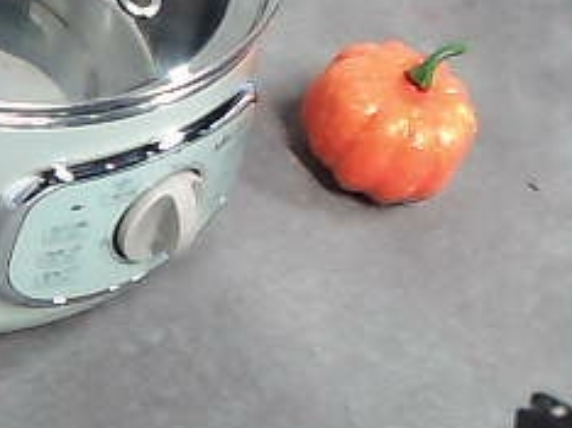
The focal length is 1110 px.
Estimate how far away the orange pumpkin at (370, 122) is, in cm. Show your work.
Physical size: about 8.1 cm
Endpoints: (304, 122), (475, 122)
Size in the image = 475 - 304 = 171 px
Depth = focal length * physical size / size in the image = 1110 * 8.1 / 171 = 52.6 cm
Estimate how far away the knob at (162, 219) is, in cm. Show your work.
Physical size: about 3.4 cm
Endpoints: (115, 243), (200, 201)
Size in the image = sqrt((200 - 115)^2 + (243 - 201)^2) = 95 px
Depth = focal length * physical size / size in the image = 1110 * 3.4 / 95 = 39.7 cm
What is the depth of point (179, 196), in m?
0.380
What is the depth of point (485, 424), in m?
0.477
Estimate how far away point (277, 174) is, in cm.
54.4
